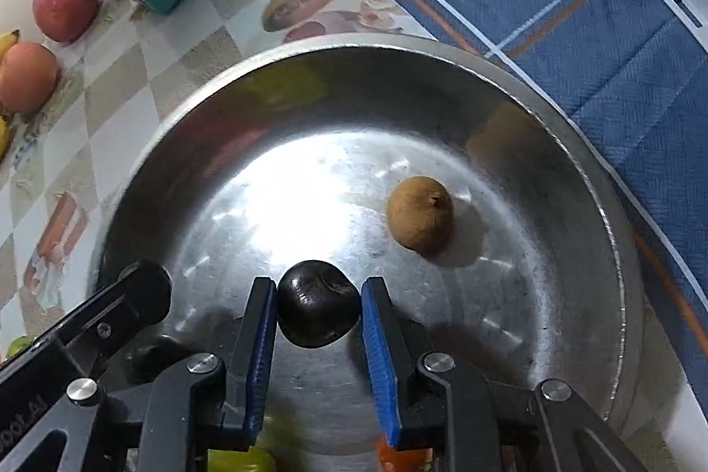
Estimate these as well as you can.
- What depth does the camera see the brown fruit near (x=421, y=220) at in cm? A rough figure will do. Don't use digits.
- thirteen centimetres
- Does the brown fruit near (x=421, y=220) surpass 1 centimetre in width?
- yes
